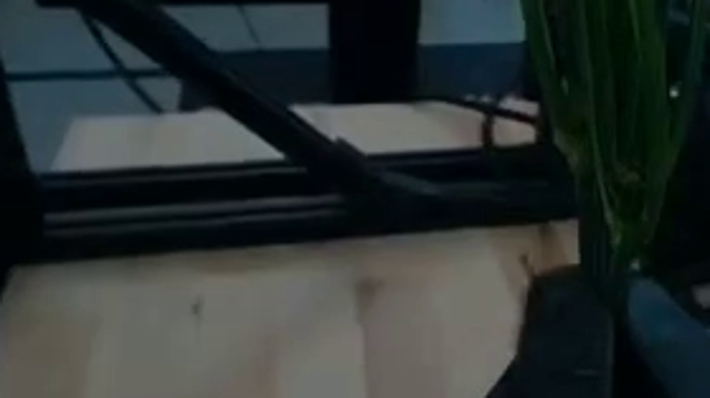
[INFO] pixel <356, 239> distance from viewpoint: 54.6 centimetres
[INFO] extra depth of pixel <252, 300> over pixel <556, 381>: 42.9 centimetres
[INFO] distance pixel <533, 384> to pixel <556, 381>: 0.2 centimetres
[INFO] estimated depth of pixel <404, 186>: 54.1 centimetres
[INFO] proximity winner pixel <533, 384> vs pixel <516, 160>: Pixel <533, 384>
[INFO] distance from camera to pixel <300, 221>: 54.3 centimetres
